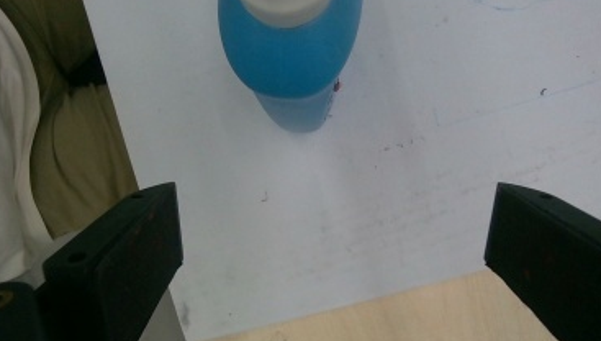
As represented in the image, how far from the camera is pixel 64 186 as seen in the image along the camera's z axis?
1.315 feet

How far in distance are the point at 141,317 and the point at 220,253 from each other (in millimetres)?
233

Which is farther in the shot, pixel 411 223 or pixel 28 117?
pixel 28 117

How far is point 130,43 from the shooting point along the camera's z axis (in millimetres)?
297

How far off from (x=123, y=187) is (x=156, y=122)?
162 mm

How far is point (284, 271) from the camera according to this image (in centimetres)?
30.0

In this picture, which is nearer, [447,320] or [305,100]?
[305,100]

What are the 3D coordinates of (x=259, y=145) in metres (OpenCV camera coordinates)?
(-0.034, -0.021, 0.296)

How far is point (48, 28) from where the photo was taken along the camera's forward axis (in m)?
0.45

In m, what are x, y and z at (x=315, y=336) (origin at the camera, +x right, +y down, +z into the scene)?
(0.013, 0.143, 0.302)

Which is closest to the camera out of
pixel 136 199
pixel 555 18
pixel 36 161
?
pixel 136 199

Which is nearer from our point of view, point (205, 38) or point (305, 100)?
point (305, 100)

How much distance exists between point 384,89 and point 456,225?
0.414 feet

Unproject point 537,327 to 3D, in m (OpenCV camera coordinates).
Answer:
(0.198, 0.131, 0.293)

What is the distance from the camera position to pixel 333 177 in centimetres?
29.4

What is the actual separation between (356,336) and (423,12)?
0.896 ft

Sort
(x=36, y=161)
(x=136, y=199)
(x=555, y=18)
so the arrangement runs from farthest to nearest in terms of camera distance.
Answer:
1. (x=36, y=161)
2. (x=555, y=18)
3. (x=136, y=199)

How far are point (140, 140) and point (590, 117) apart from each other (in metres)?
0.37

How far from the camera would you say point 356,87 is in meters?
0.29

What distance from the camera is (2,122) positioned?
14.53 inches

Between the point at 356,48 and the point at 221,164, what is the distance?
0.14 m

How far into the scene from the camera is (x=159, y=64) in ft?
0.97

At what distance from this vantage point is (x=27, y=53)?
0.40 metres
